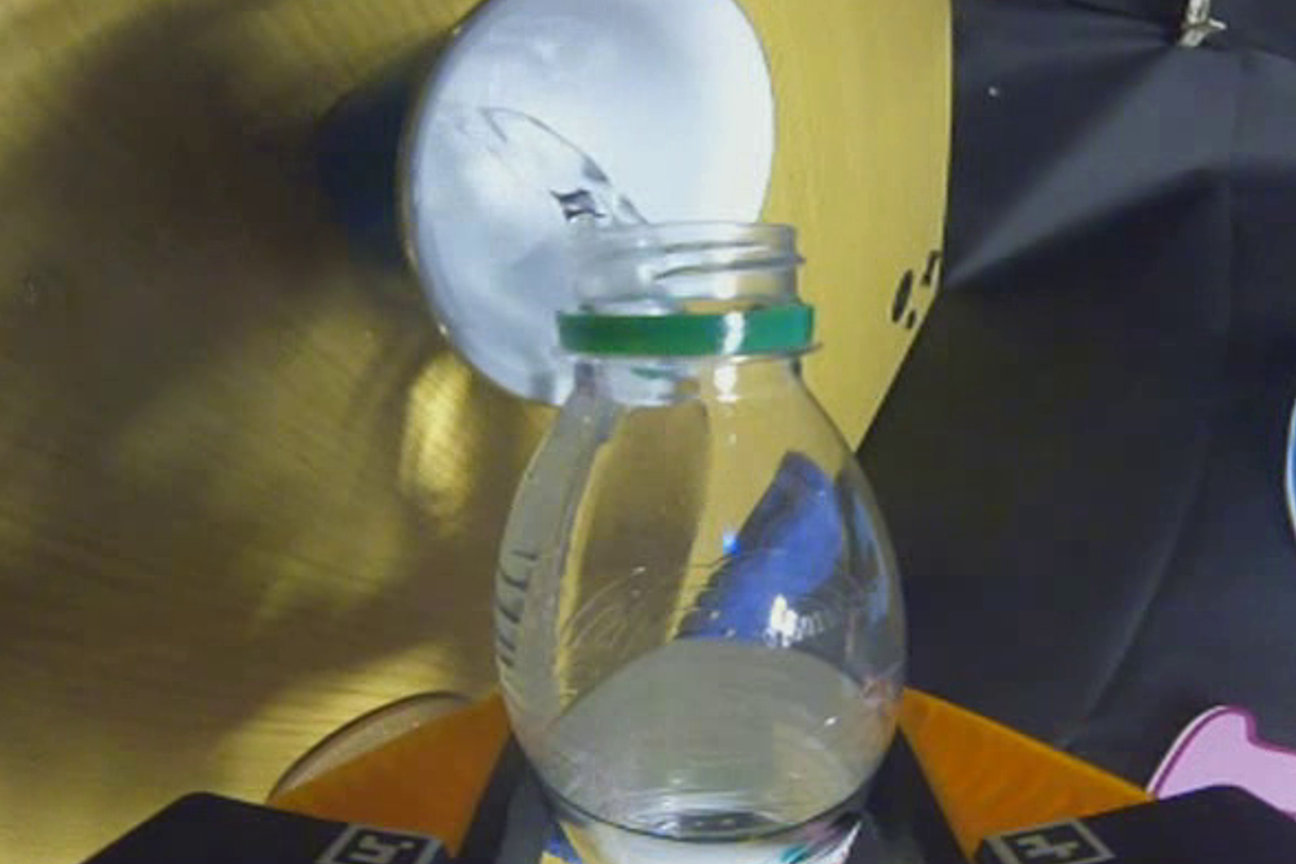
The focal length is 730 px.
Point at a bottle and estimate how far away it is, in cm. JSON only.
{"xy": [695, 567], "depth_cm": 9.3}
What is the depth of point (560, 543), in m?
0.097
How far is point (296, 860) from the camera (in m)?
0.070
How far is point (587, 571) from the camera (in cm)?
9.6
